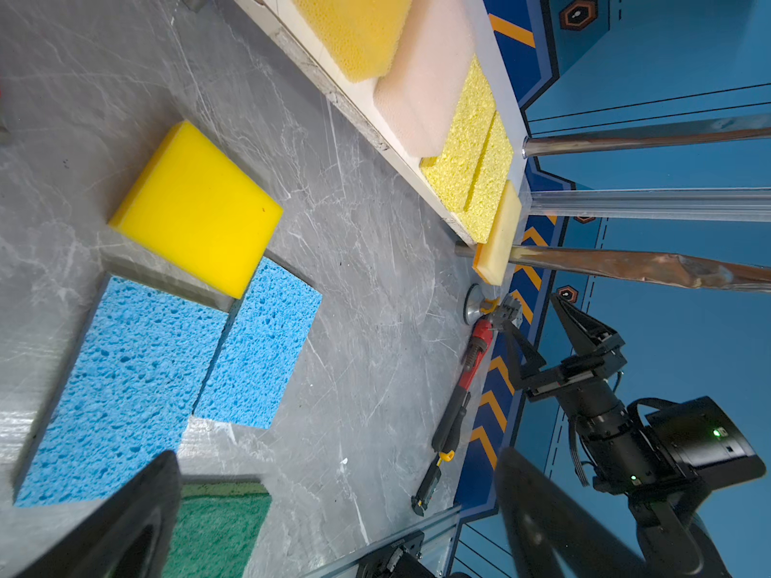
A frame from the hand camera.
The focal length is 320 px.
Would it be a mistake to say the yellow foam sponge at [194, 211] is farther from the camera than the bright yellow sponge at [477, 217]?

Yes

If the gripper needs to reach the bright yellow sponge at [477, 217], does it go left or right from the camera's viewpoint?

Right

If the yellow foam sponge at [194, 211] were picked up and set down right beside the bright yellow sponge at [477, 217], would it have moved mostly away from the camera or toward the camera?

Away from the camera

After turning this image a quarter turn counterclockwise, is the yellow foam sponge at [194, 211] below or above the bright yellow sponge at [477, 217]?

Below

